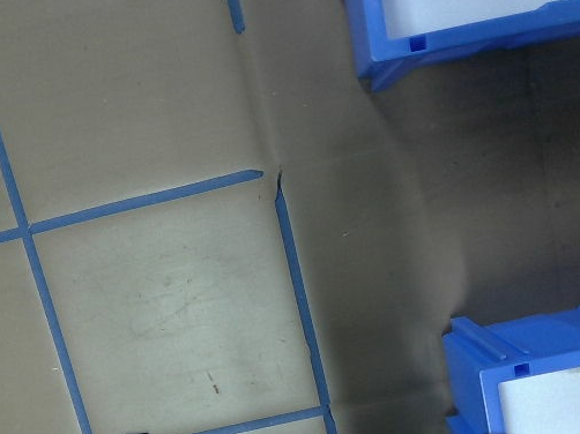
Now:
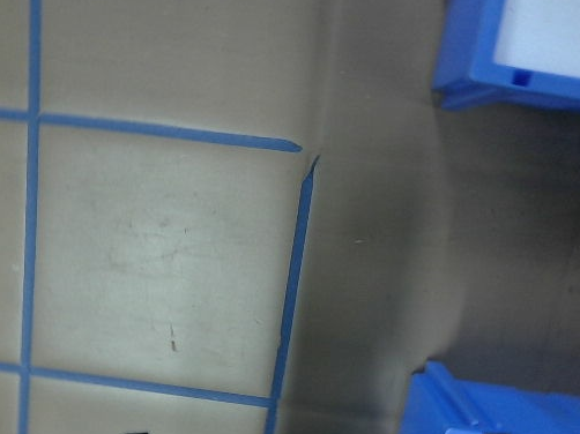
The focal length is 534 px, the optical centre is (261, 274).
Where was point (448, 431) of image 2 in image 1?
[481, 373]
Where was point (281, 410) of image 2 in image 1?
[335, 413]
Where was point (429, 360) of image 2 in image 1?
[452, 317]
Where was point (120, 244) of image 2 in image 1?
[137, 314]
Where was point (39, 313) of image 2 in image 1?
[89, 402]
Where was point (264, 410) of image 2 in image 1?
[320, 418]
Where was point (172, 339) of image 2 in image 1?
[213, 384]
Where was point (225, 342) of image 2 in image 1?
[261, 368]
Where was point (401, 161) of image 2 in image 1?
[355, 149]
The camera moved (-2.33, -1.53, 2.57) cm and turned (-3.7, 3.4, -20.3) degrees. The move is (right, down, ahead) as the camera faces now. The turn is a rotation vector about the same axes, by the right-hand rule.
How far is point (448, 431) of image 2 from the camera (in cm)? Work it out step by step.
In image 1: (481, 373)
Lens distortion: small
With the camera's turn undone = (481, 373) rotated by (3.7, -3.4, 20.3) degrees = (403, 399)
Parallax in x = 403 - 448 = -45 px
Pixels from centre = 403 - 261 = 142 px
Depth = (focal length · move right - pixels from centre · move ahead) / parallax = (534 · (-2.33) - 142 · 2.57) / (-45) = (-1244.22 - 364.94) / (-45) = -1609.16 / (-45) = 35.8 cm
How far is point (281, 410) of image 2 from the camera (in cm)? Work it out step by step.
In image 1: (335, 413)
Lens distortion: small
With the camera's turn undone = (335, 413) rotated by (3.7, -3.4, 20.3) degrees = (257, 388)
Parallax in x = 257 - 281 = -24 px
Pixels from centre = 257 - 261 = -4 px
Depth = (focal length · move right - pixels from centre · move ahead) / parallax = (534 · (-2.33) - (-4) · 2.57) / (-24) = (-1244.22 - (-10.28)) / (-24) = -1233.94 / (-24) = 51.4 cm
